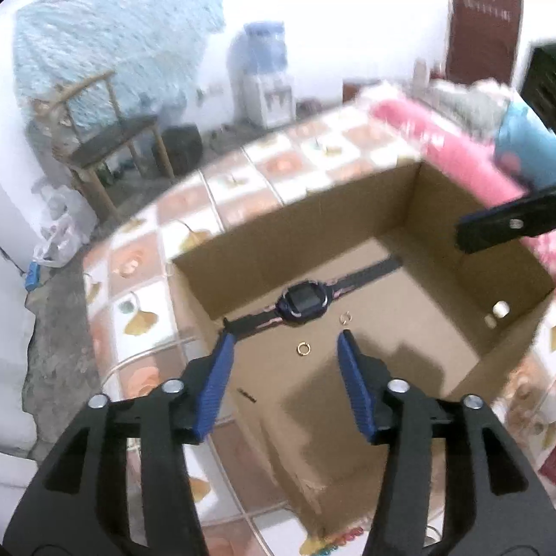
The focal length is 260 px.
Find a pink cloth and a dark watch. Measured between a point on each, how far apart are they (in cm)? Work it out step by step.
Pink cloth: at (454, 153), depth ~ 42.6 cm
Dark watch: at (304, 302), depth ~ 27.5 cm
Gap across the image ~ 43.4 cm
Depth gap = 42.6 - 27.5 = 15.1 cm
Total distance = sqrt(gap across the image**2 + depth gap**2) = sqrt(43.4**2 + 15.1**2) = 46.0 cm
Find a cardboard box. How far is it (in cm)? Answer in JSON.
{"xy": [423, 317], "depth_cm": 27.0}
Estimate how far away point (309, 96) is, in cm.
164.2
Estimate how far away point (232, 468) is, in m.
0.194
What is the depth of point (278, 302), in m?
0.280
